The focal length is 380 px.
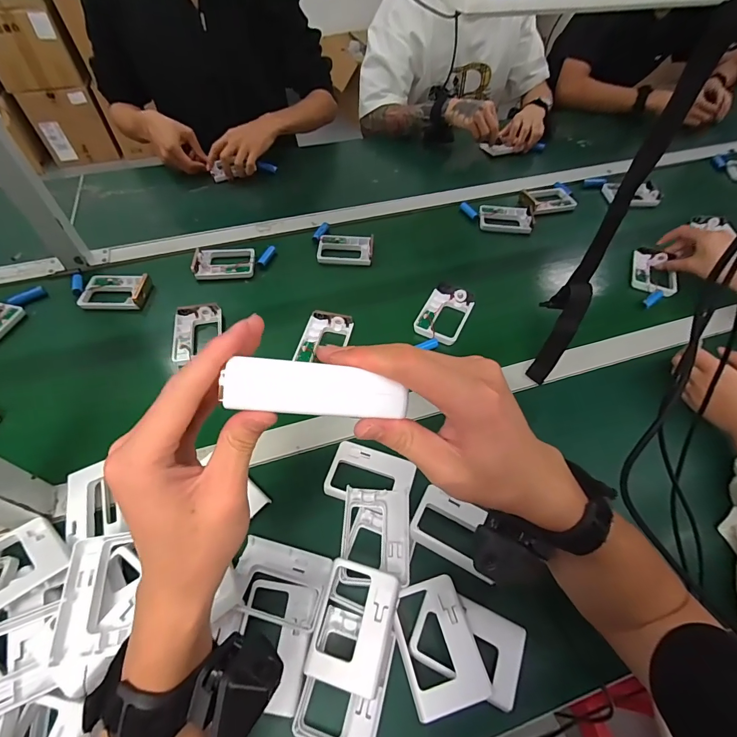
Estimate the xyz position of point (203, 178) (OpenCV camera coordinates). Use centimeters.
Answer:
(-37.3, -42.9, 86.0)

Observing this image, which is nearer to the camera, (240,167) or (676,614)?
(676,614)

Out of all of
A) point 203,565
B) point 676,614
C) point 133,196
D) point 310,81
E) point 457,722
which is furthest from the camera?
point 310,81

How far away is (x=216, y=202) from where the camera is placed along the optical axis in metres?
0.806

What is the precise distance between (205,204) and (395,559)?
76.9 centimetres

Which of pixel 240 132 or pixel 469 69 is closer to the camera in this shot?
pixel 240 132

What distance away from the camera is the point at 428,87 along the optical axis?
3.486 ft

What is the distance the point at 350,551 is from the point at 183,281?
518 millimetres

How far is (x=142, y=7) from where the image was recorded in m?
0.797

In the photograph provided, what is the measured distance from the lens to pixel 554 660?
34.4 centimetres

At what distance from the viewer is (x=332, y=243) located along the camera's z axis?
705 mm

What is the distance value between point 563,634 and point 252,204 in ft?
2.863

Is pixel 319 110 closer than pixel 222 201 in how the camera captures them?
No

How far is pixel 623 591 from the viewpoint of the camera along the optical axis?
280 millimetres

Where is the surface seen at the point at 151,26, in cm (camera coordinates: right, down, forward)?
(-46.6, -73.5, 81.8)

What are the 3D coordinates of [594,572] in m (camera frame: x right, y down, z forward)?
(0.159, 0.144, 0.272)

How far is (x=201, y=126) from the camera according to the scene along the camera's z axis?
930mm

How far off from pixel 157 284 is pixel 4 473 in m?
0.379

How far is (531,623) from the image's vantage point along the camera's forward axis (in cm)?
35.6

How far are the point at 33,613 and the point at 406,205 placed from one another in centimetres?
80.8

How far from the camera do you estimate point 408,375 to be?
190mm

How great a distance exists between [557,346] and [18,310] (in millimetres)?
793

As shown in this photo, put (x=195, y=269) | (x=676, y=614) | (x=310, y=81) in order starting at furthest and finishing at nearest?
(x=310, y=81), (x=195, y=269), (x=676, y=614)
